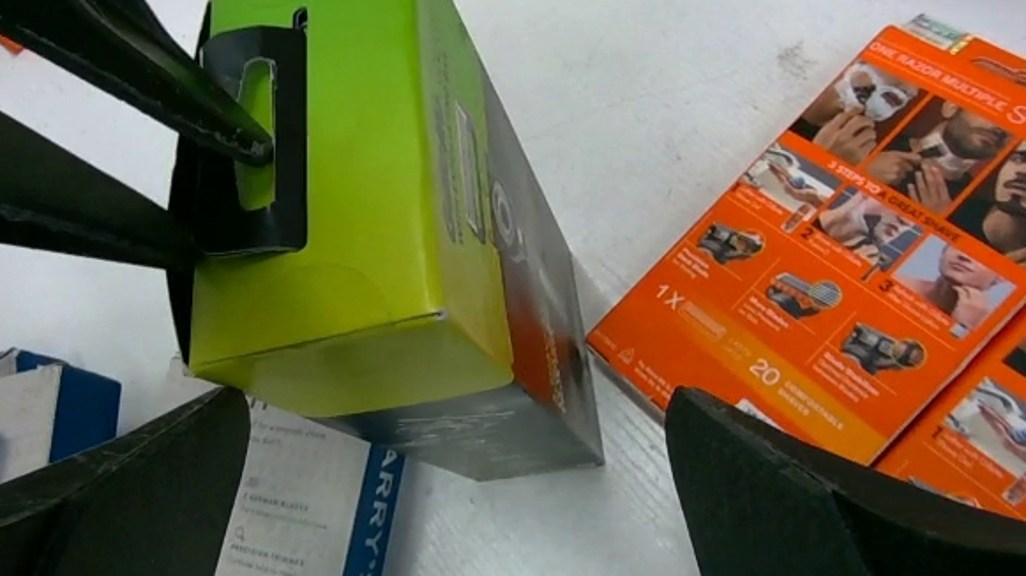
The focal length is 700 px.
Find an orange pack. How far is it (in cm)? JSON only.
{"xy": [855, 269], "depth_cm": 24.4}
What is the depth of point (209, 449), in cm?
12.7
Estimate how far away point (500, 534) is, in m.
0.28
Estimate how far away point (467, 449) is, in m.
0.22
